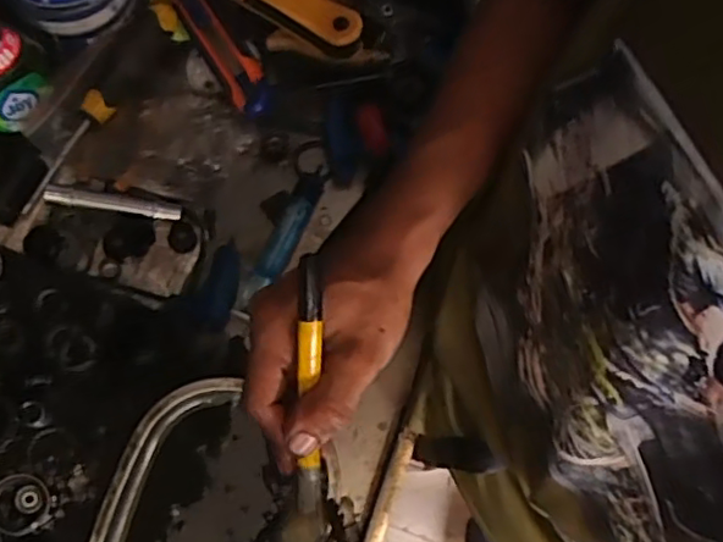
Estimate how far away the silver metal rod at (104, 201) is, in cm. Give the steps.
Opposite edges: (44, 192), (182, 212)
Actual size ≈ 11.0 cm
Size in the image = √((182 - 44)² + (212 - 192)²) = 139 px
Focal length ≈ 710 px
Depth = focal length · actual size / size in the image = 710 · 11.0 / 139 = 56.2 cm
